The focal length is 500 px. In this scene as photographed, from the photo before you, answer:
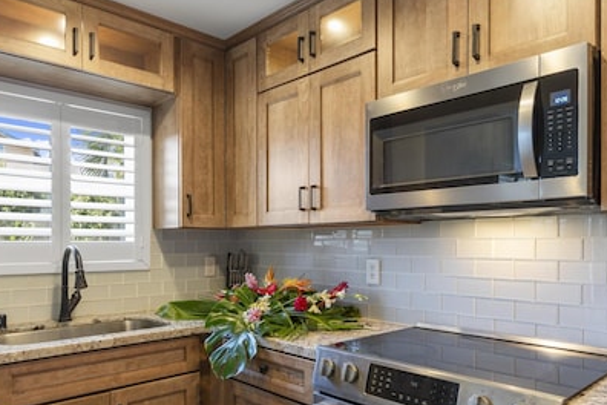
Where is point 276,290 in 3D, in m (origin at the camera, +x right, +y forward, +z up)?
(-0.13, 2.32, -0.41)

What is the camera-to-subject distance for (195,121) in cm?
273

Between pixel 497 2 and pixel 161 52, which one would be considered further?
pixel 161 52

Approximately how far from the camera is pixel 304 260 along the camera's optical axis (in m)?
2.78

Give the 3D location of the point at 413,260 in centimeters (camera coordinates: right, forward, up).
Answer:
(50, 228, -26)

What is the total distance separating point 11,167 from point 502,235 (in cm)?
221

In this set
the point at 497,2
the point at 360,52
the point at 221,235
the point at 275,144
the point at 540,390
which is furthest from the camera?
the point at 221,235

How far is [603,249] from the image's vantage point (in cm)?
173

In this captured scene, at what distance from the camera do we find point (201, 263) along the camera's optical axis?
10.0 ft

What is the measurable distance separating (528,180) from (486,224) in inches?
21.0

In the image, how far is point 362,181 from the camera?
2090mm

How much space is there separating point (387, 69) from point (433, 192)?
56 centimetres

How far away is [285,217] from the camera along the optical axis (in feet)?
7.97

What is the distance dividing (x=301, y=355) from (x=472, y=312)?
29.3 inches

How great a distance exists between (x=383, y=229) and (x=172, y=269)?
1288 mm

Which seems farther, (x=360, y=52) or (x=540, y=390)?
(x=360, y=52)

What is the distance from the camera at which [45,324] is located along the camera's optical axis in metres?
2.38

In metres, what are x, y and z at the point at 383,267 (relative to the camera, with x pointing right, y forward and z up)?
(0.38, 2.39, -0.31)

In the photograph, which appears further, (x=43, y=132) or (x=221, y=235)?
(x=221, y=235)

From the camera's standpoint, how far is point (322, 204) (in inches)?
88.6

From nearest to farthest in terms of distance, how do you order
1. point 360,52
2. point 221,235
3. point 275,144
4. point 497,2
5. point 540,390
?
point 540,390
point 497,2
point 360,52
point 275,144
point 221,235

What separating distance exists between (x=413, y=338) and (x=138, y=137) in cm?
184

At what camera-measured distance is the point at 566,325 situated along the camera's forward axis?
1.80 meters
